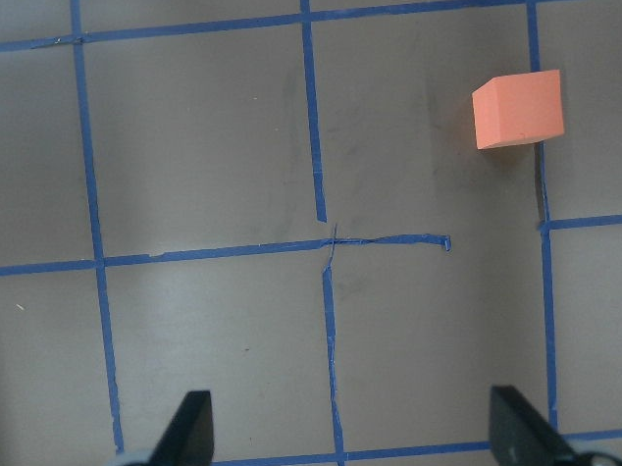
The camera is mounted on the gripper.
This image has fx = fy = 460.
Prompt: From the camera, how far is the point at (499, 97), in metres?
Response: 0.421 metres

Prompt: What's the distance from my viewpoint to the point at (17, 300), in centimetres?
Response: 49.9 centimetres

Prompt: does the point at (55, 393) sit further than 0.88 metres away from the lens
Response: Nope

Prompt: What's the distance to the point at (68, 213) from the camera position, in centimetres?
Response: 49.2 centimetres

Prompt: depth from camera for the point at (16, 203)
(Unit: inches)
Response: 19.4 inches

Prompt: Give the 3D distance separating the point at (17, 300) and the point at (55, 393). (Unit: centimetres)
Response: 11.2 centimetres

